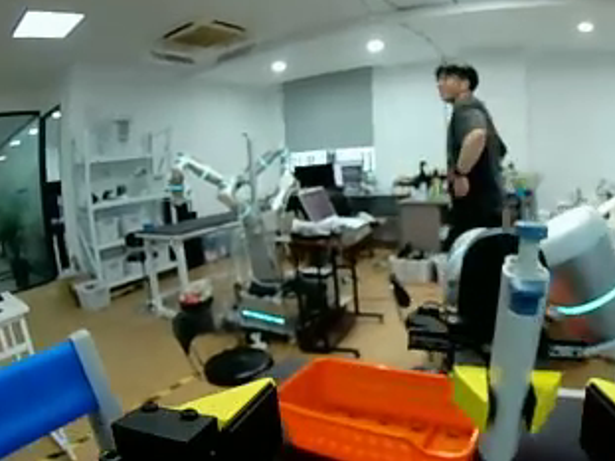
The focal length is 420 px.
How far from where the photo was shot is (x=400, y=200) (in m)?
4.16

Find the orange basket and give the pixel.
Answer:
(378, 420)

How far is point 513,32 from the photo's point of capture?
3.73 metres

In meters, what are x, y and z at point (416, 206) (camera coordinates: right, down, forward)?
(1.046, -0.230, 3.958)

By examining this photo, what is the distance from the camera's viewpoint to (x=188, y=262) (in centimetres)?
526.4

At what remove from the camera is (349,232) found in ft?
8.01

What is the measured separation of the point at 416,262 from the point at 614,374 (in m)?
2.12

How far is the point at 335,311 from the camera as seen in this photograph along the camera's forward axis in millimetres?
3048

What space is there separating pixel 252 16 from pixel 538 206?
153.81 inches

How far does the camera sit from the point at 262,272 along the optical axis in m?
3.10

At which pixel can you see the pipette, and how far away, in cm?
[511, 341], 19.0 cm

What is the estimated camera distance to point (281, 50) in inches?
178.15

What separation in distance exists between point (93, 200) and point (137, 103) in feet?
4.14

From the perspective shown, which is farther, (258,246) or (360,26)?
(360,26)

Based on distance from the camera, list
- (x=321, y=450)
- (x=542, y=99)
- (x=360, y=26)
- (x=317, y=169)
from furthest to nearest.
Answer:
(x=317, y=169), (x=542, y=99), (x=360, y=26), (x=321, y=450)

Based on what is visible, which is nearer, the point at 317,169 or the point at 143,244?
the point at 143,244

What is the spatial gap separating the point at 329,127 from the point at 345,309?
3.68m

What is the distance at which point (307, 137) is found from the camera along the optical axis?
642.4 cm

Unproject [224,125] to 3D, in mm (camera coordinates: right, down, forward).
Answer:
(-1241, -1463, 5839)
